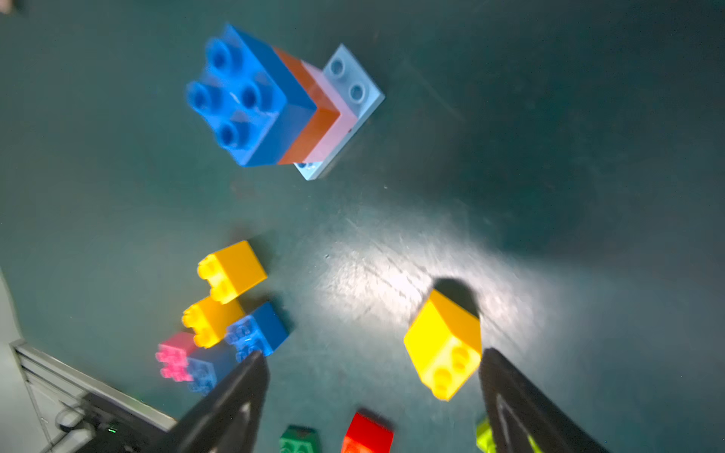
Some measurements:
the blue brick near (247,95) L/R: Left.
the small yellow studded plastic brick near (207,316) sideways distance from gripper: Left by 5 inches.
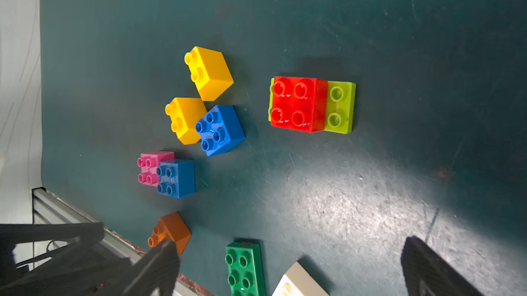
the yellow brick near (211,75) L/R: Left.
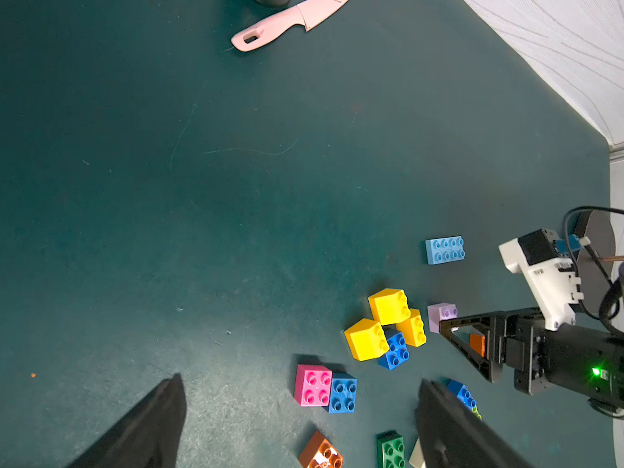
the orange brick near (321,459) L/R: Right.
